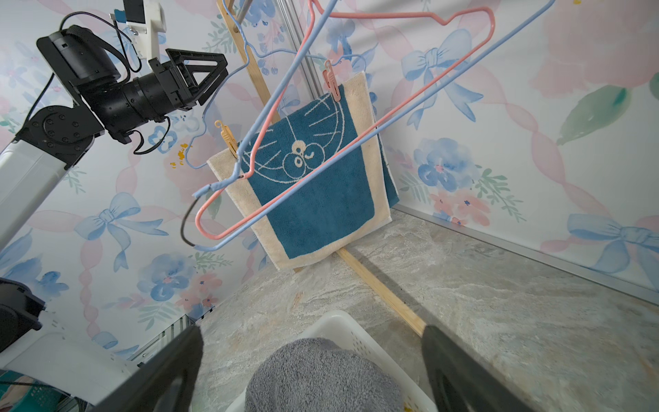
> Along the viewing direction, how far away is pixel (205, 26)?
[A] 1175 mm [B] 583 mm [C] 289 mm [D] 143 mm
[B] 583 mm
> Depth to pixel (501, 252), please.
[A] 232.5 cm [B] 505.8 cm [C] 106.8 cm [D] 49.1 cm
[D] 49.1 cm
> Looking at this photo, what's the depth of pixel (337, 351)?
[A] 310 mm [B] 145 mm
[A] 310 mm
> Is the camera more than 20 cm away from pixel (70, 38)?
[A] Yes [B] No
[A] Yes
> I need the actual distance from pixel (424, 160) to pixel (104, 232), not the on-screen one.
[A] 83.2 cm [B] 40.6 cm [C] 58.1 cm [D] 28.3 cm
[A] 83.2 cm
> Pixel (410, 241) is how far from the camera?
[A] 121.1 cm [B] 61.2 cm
[B] 61.2 cm
